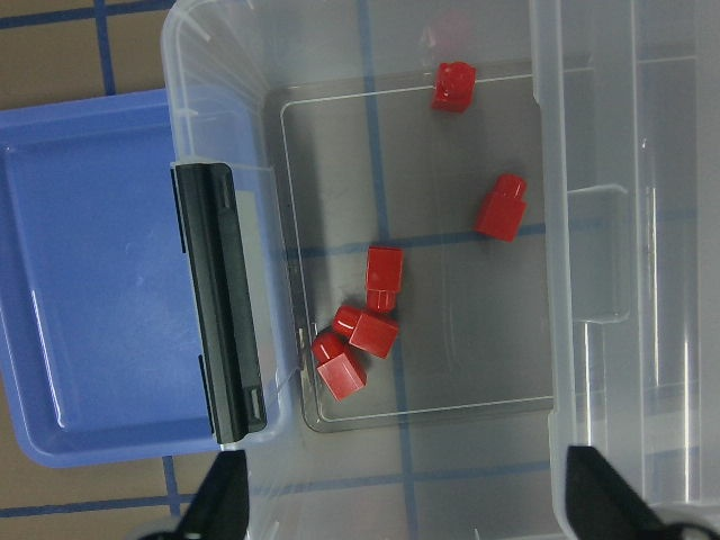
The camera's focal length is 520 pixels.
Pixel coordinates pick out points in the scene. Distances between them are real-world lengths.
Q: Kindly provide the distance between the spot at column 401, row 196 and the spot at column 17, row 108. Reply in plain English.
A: I get 363 millimeters.
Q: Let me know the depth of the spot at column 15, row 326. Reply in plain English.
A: Its depth is about 483 millimeters.
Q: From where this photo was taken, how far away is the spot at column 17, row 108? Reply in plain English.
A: I'd say 479 millimeters.
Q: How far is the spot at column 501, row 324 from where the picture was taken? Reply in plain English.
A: 499 millimeters or so.
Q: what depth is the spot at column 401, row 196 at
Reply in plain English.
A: I'd estimate 485 millimeters.
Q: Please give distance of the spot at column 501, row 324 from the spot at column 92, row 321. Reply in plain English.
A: About 392 millimeters apart.
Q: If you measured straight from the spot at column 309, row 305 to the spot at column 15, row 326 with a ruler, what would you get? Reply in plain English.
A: My estimate is 274 millimeters.
